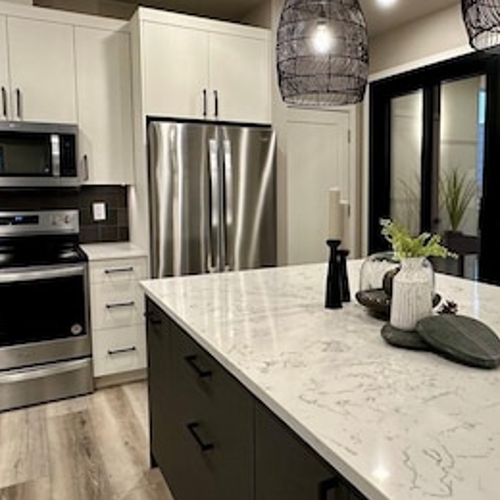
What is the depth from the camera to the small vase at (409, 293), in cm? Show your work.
Opposite edges: (416, 258), (409, 330)
Actual size parallel to the image plane: about 20.2 cm
Size in pixels = sqrt((416 - 409)^2 + (330 - 258)^2) = 72 px
Focal length: about 520 px
Depth = focal length * actual size / size in pixels = 520 * 20.2 / 72 = 145.9 cm
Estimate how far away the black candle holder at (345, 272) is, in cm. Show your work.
Opposite edges: (343, 247), (346, 303)
Actual size parallel to the image plane: about 19.3 cm
Size in pixels = sqrt((346 - 343)^2 + (303 - 247)^2) = 56 px
Depth = focal length * actual size / size in pixels = 520 * 19.3 / 56 = 179.2 cm
